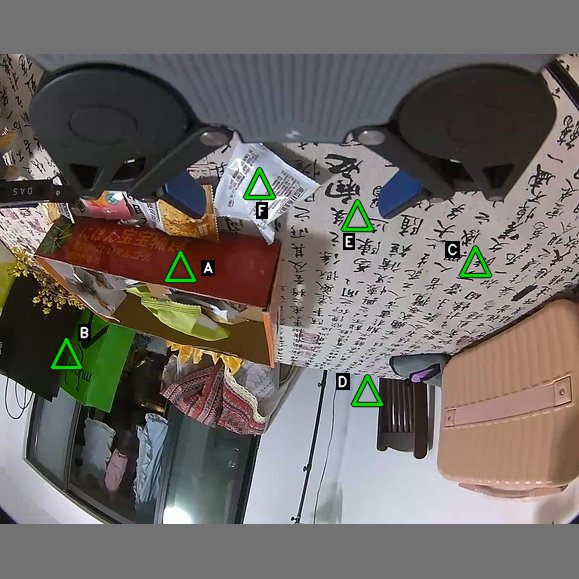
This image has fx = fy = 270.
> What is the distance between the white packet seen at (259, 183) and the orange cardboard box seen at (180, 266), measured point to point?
4.1 inches
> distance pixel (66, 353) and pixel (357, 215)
31.1 inches
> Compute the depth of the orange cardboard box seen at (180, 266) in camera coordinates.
8.8 inches
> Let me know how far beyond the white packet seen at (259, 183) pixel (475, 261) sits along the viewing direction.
1.4 inches
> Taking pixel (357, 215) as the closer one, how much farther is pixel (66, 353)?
13.1 inches
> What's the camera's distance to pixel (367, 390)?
56.5 inches
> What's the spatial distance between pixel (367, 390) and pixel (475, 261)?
55.4 inches
